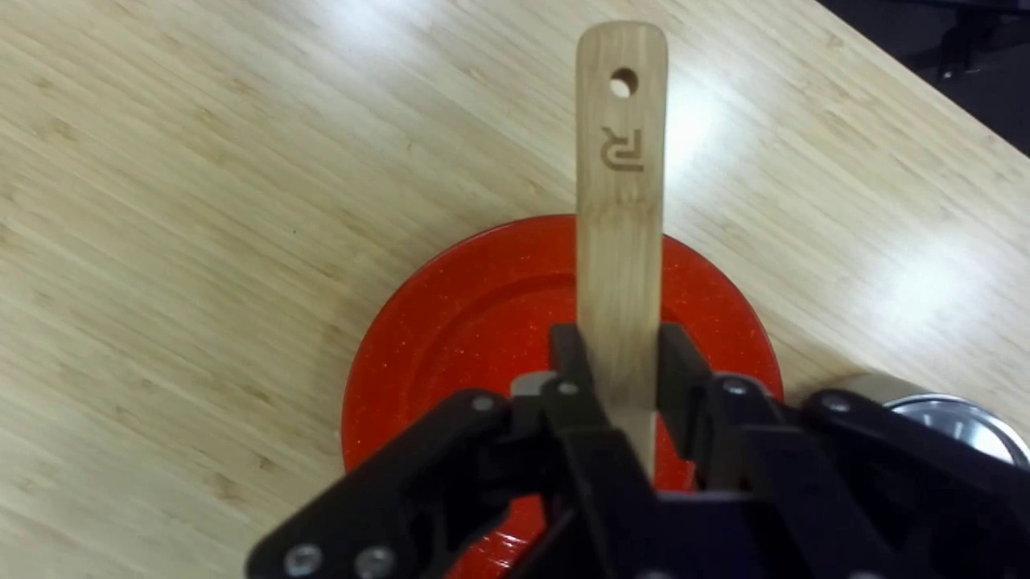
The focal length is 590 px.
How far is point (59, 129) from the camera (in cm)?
32.7
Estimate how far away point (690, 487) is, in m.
0.36
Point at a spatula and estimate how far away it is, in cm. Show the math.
Position in the image: (619, 266)
Edges: (576, 250), (661, 250)
Apparent size = 661 - 576 = 85 px
Real size ≈ 2.3 cm
Distance = focal length × real size / apparent size = 590 × 2.3 / 85 = 16.0 cm
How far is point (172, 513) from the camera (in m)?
0.37
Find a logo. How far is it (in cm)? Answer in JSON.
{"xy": [622, 150], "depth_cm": 15.2}
